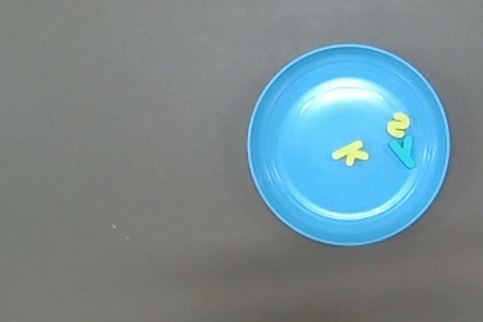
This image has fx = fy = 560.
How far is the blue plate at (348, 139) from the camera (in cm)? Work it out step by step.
Physical size ≈ 19.6 cm
Opposite edges: (248, 145), (448, 145)
Apparent size = 448 − 248 = 200 px
Distance from the camera = focal length × physical size ÷ apparent size = 560 × 19.6 ÷ 200 = 54.9 cm
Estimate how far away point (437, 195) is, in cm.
57.7
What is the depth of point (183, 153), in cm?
57.7
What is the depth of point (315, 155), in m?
0.566
